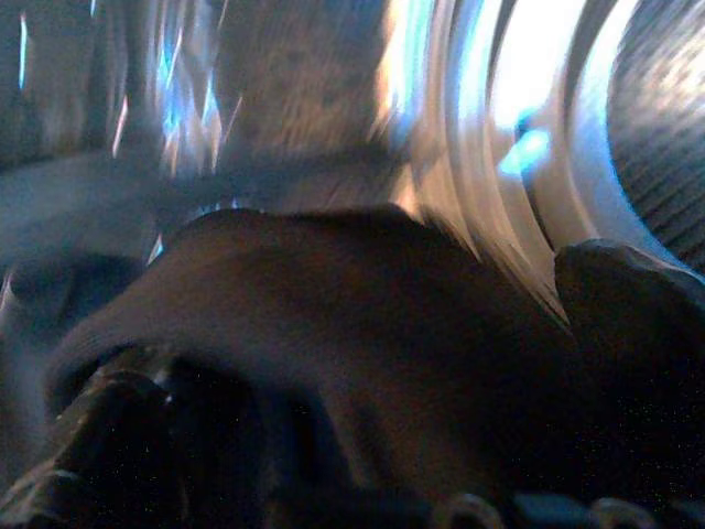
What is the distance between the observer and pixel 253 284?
0.07m

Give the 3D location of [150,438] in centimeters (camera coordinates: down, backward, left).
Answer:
(2.5, -6.2, 2.8)

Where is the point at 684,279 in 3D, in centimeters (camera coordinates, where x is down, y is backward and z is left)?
(0.3, -6.6, -4.9)

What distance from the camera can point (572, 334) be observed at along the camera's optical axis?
93 mm

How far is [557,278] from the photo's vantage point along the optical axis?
0.10 metres

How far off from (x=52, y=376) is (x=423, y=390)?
5.6 cm

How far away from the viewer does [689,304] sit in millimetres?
63

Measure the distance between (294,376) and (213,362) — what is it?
1.2 centimetres

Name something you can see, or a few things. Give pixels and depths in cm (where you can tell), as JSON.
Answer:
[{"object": "dark garment", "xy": [332, 330], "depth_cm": 7.3}, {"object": "washing machine drum", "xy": [660, 143]}]

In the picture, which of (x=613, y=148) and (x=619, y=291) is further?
(x=613, y=148)

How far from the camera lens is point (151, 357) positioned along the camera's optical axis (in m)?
0.06

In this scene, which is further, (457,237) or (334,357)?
(457,237)

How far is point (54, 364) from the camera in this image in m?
0.07

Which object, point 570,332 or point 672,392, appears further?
point 570,332

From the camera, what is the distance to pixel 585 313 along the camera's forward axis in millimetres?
89

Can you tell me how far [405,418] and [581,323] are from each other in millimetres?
45

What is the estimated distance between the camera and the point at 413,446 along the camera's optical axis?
0.07 meters

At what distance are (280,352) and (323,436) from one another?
0.01 meters
